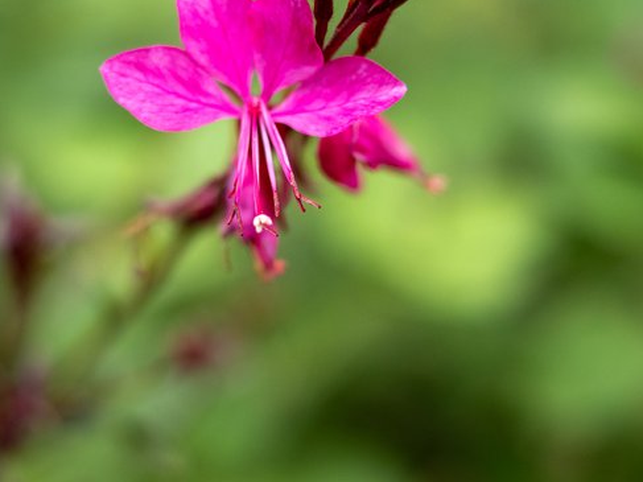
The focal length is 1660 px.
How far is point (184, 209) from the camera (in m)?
0.207
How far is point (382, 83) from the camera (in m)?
0.181
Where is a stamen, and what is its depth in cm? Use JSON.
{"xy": [284, 160], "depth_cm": 18.9}
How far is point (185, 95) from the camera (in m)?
0.189
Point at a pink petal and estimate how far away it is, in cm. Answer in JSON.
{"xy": [215, 23], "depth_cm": 18.7}
